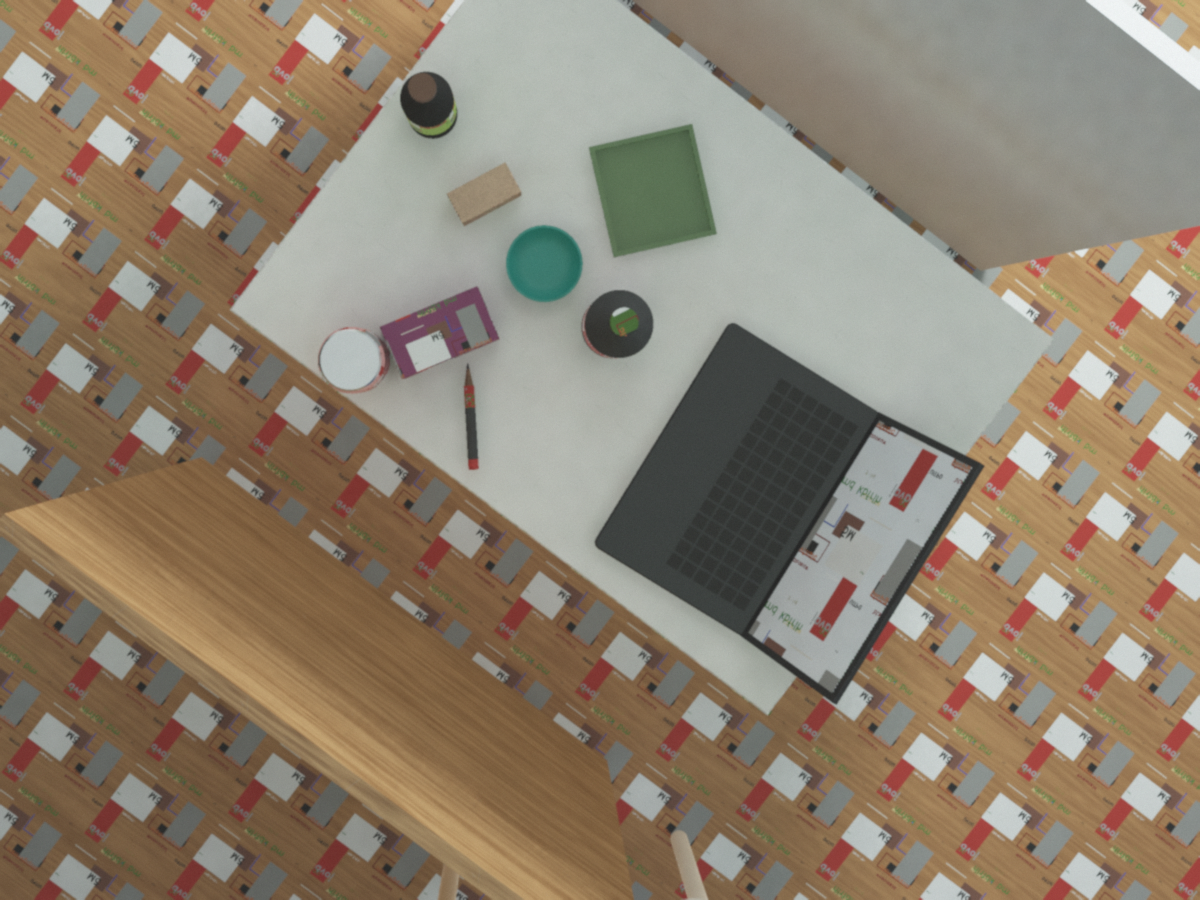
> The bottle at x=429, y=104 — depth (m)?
2.18
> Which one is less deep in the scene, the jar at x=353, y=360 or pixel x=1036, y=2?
pixel x=1036, y=2
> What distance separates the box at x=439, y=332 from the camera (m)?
2.31
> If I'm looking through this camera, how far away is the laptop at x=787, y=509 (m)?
2.40
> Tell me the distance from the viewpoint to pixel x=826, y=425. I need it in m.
2.39
